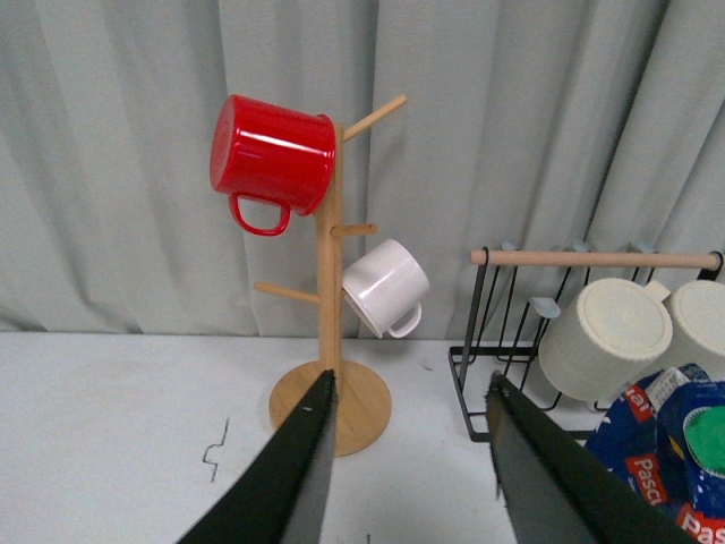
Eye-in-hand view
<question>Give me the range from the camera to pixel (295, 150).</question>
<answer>I'd say 29.2 centimeters.</answer>
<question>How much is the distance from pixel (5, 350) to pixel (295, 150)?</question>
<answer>Approximately 49.3 centimeters.</answer>
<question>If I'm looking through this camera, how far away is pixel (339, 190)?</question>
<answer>34.3 centimeters.</answer>
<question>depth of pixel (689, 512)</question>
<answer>20.7 centimeters or so.</answer>
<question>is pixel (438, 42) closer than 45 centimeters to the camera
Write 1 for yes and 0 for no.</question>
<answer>1</answer>
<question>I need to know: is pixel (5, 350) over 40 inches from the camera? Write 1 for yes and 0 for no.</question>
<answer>0</answer>
